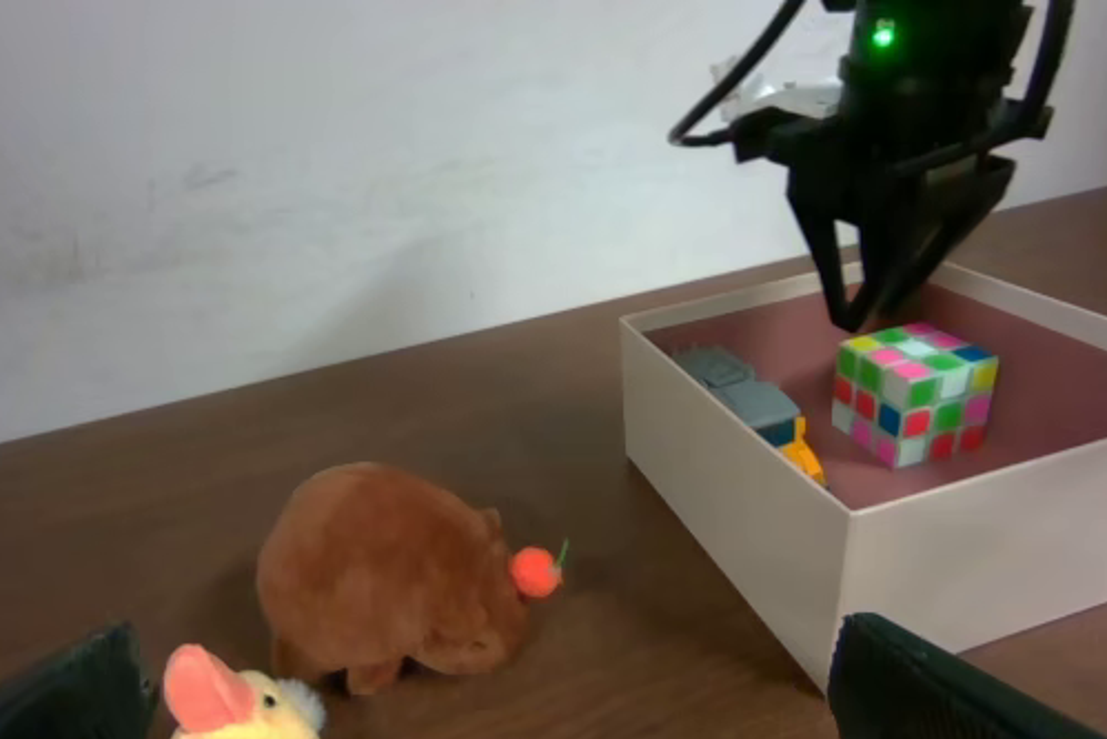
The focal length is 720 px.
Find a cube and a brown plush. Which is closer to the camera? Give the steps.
Cube: at (917, 378), depth ≈ 37.7 cm
Brown plush: at (384, 558), depth ≈ 28.3 cm
Comparison: 28.3 < 37.7
Answer: brown plush
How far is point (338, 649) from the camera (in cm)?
29.2
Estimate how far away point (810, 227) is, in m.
0.346
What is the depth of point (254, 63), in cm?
50.7
